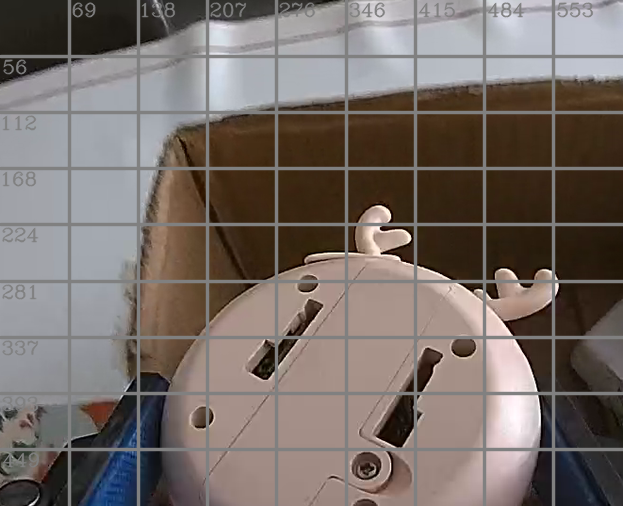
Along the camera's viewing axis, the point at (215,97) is 40 cm out.
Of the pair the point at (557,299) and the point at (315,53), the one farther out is the point at (315,53).
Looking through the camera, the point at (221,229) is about 21 cm away.
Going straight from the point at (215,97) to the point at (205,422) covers 34 cm.
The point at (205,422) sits 10 cm from the camera.
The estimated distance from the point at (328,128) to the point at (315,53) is 27 cm.
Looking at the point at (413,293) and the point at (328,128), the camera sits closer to the point at (413,293).
